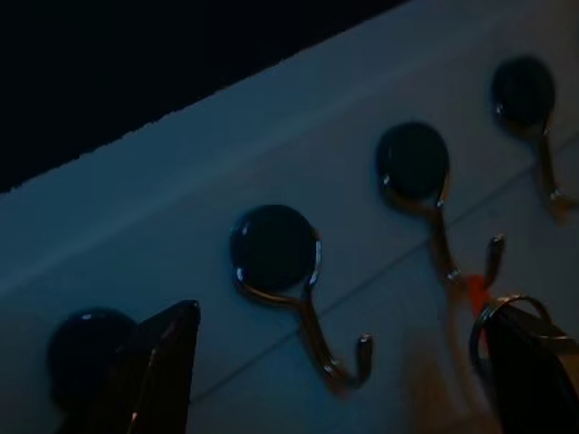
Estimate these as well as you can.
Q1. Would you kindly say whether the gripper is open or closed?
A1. The gripper is open.

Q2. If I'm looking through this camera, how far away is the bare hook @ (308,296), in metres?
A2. I'd say 0.127 m.

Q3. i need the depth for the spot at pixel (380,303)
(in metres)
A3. It's about 0.138 m away.

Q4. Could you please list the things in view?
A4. Metal hooks with dark round discs, a pale board, a metal ring, something red, gripper fingers

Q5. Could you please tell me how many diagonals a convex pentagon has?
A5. A convex pentagon has five diagonals.

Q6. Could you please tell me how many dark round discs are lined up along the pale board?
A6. There are four dark round discs.

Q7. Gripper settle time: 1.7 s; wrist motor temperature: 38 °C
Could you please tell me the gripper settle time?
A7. 1.7 s

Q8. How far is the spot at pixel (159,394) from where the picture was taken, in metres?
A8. 0.082 m from the camera.

